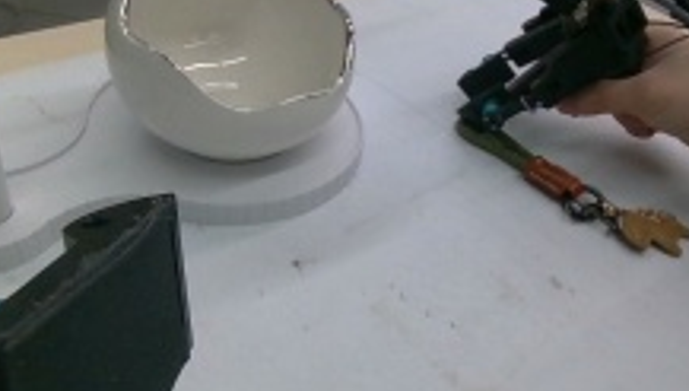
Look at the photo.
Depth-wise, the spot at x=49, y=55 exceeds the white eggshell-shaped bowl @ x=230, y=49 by 77mm.
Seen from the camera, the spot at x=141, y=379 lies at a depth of 78mm.
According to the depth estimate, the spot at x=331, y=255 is 384mm from the camera.
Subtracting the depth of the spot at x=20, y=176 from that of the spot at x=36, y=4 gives 1495mm.
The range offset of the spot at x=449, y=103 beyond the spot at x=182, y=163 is 113mm.
